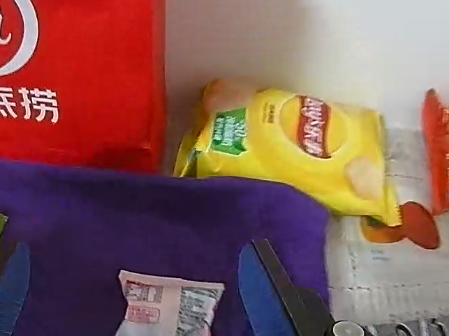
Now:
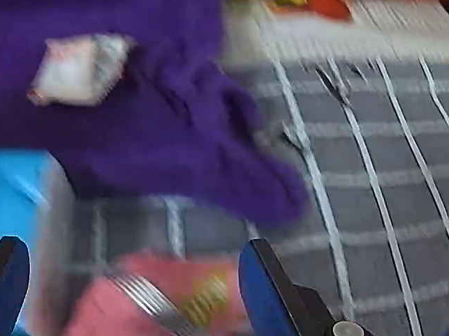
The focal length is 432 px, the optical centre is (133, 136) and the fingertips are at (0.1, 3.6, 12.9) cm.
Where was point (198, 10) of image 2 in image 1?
[303, 261]
